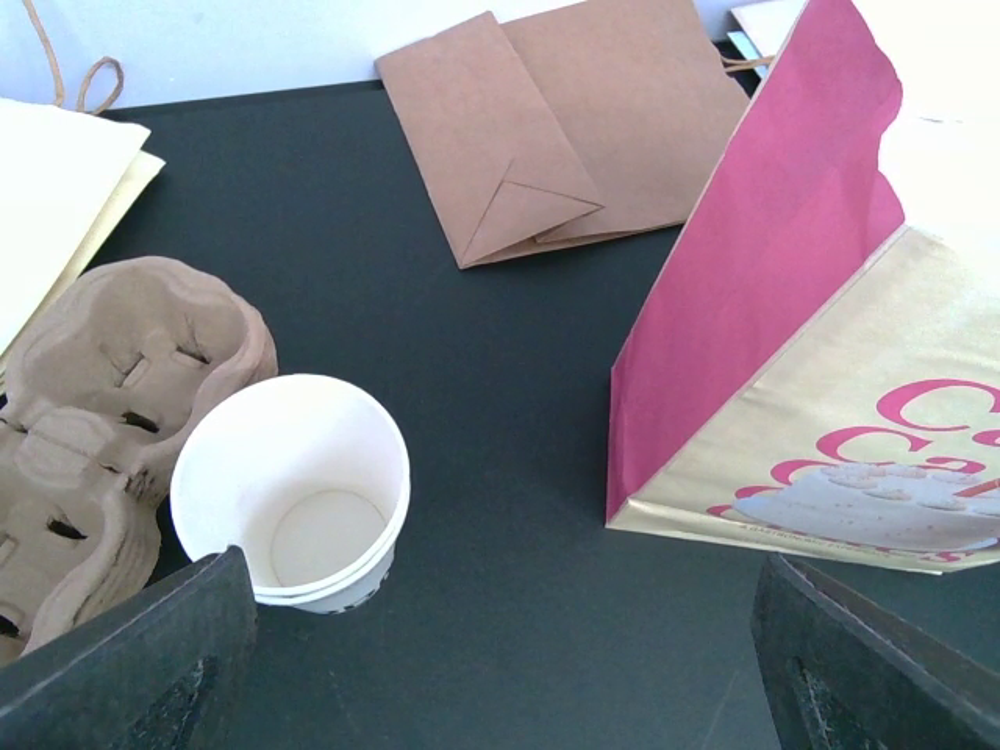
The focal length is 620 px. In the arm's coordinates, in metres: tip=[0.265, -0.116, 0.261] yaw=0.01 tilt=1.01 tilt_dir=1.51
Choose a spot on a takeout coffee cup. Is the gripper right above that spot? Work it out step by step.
Takeout coffee cup: at (292, 475)
Going straight down, the gripper lands at: (450, 708)
Error right in the image: about -0.086 m
Error up in the image: about 0.098 m
Image right, in the arm's axes = (cos(yaw), sin(yaw)) = (cos(0.01), sin(0.01)) = (1.000, 0.010)
Image up, in the arm's axes = (-sin(yaw), cos(yaw)) = (-0.010, 1.000)
Move = error right * image right + error up * image up = -0.086 * (1.000, 0.010) + 0.098 * (-0.010, 1.000) = (-0.087, 0.097) m
Goal = tip + move = (0.265, -0.116) + (-0.087, 0.097) = (0.178, -0.019) m
Distance to move = sqrt((-0.087)^2 + 0.097^2) = 0.130 m
Lined up (within 0.02 m)? 0.130 >= 0.02, so no
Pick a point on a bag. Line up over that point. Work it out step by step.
Bag: at (807, 374)
Going straight down, the gripper lands at: (450, 708)
Error right in the image: about 0.094 m
Error up in the image: about 0.075 m
Image right, in the arm's axes = (cos(yaw), sin(yaw)) = (cos(0.01), sin(0.01)) = (1.000, 0.010)
Image up, in the arm's axes = (-sin(yaw), cos(yaw)) = (-0.010, 1.000)
Move = error right * image right + error up * image up = 0.094 * (1.000, 0.010) + 0.075 * (-0.010, 1.000) = (0.093, 0.076) m
Goal = tip + move = (0.265, -0.116) + (0.093, 0.076) = (0.358, -0.040) m
Distance to move = sqrt(0.093^2 + 0.076^2) = 0.120 m
Lined up to begin with (within 0.02 m)? 0.120 >= 0.02, so no
